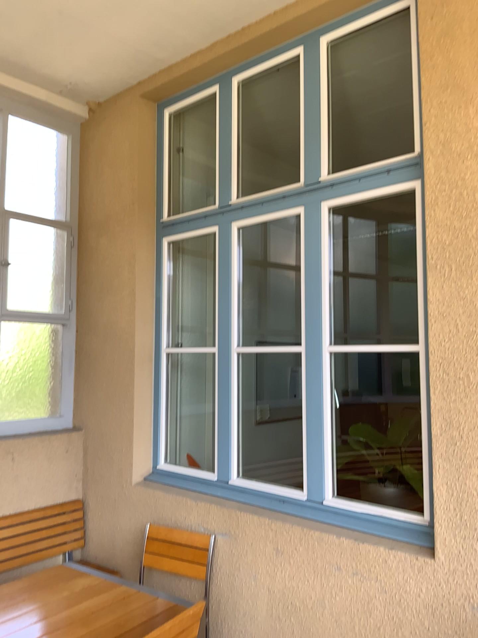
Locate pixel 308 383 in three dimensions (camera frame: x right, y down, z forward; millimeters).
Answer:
(358, 363, 2691)

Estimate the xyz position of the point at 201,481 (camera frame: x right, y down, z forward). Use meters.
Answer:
(-0.21, 0.98, 3.08)

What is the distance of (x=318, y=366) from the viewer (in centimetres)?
265

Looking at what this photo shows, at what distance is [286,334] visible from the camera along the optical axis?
490cm

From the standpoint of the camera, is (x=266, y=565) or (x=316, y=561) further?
(x=266, y=565)

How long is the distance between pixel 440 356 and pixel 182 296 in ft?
6.94

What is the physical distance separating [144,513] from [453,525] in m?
1.88

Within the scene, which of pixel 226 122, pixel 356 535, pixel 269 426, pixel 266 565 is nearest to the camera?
pixel 356 535

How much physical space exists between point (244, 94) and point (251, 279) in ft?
4.93

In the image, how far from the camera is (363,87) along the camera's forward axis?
11.5ft

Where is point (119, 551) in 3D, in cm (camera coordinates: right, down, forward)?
(-75, 152, 338)

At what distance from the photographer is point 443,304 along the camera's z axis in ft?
7.00

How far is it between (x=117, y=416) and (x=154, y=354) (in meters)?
0.48

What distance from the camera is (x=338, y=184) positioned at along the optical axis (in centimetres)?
266

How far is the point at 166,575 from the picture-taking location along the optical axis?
3033mm

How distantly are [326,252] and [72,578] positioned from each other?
196 cm

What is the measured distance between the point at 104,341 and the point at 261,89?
200 cm

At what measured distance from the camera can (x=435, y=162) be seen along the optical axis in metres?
2.18

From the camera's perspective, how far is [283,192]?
9.39 feet

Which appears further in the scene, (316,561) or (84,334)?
(84,334)

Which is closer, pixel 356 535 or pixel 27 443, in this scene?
pixel 356 535

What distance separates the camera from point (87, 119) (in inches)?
156

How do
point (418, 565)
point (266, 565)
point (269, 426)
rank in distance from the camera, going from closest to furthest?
point (418, 565), point (266, 565), point (269, 426)
